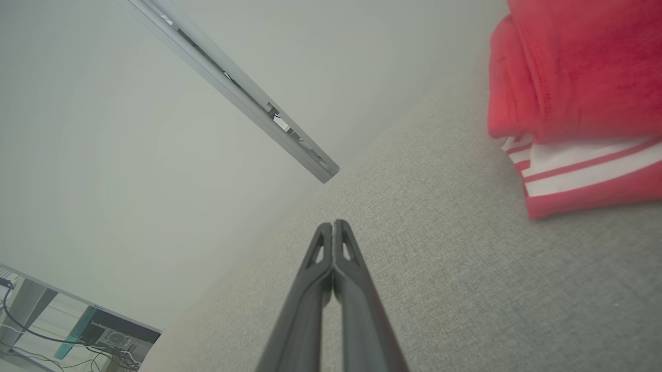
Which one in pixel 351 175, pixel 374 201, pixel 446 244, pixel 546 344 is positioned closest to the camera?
pixel 546 344

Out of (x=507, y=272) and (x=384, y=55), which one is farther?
(x=384, y=55)

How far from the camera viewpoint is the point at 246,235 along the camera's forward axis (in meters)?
0.833

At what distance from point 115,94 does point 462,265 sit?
2.375ft

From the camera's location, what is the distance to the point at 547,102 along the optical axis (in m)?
0.140

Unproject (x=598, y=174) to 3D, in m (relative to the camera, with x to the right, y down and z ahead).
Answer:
(0.138, -0.006, 0.126)

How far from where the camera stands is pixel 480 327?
0.473 feet

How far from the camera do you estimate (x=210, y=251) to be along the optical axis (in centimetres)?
83.6

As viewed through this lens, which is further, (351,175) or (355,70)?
(355,70)

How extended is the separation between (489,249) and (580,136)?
8.3cm

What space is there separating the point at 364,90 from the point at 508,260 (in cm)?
53.9

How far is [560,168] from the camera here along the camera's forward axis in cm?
13.9

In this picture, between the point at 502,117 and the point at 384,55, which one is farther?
the point at 384,55

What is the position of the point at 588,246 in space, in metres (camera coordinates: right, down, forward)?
(0.137, 0.032, 0.131)

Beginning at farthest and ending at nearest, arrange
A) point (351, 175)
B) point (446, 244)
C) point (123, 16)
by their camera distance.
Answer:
point (123, 16) > point (351, 175) > point (446, 244)

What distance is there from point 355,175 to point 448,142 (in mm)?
144

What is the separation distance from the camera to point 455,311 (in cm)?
15.7

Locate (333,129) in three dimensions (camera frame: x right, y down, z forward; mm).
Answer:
(9, -145, 659)

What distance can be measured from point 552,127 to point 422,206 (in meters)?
0.115

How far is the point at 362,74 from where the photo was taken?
0.599 meters

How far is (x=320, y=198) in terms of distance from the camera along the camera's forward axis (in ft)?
1.382

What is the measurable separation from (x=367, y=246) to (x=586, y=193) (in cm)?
16.3

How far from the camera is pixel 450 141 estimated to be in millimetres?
269
